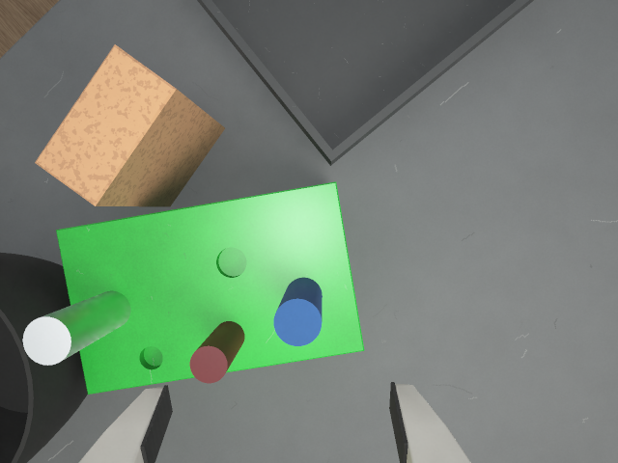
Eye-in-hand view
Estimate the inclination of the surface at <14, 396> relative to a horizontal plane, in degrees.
0
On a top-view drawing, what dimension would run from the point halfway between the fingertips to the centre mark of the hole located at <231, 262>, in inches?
1.4
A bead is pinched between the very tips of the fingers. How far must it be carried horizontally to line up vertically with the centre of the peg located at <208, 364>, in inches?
1.1
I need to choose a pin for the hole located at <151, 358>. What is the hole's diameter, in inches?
0.4
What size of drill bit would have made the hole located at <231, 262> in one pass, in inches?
0.5
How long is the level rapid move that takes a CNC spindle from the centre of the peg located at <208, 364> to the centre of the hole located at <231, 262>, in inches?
1.2
